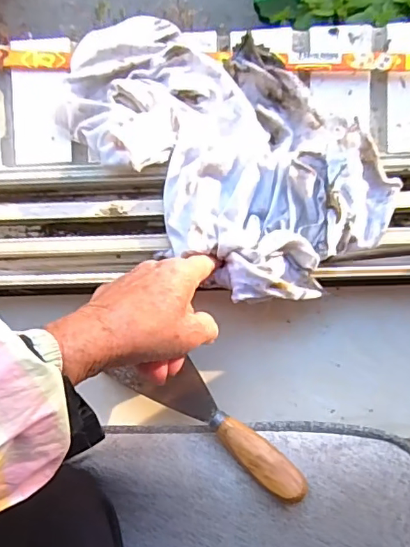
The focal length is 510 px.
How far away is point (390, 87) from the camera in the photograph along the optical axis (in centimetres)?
47.1

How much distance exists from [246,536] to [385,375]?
18.7cm

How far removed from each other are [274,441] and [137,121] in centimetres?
26.7

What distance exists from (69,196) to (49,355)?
0.646ft

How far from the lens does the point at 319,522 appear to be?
1.231ft

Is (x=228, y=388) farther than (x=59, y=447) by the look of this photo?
Yes

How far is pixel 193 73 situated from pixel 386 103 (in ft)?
0.530

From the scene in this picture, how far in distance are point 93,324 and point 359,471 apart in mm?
251

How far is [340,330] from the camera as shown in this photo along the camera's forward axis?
0.448 metres

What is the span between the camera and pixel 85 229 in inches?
16.32

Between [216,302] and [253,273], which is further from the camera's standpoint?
[216,302]

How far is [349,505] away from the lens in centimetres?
38.1

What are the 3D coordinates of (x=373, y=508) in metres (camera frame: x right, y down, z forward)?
(0.132, 0.188, 0.381)

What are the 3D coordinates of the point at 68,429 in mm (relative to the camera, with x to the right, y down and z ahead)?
(-71, 83, 248)

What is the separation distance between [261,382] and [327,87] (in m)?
0.247

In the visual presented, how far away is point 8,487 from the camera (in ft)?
0.764

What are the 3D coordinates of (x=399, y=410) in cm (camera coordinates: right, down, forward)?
(17.1, 12.7, 44.9)

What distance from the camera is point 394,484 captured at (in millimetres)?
389

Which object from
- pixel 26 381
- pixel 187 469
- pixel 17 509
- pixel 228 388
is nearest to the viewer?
pixel 26 381

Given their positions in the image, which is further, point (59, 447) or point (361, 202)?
point (361, 202)

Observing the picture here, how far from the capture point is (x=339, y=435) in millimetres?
406

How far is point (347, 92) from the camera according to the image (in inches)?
18.30

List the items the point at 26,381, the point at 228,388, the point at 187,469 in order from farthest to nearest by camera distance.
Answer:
the point at 228,388 → the point at 187,469 → the point at 26,381
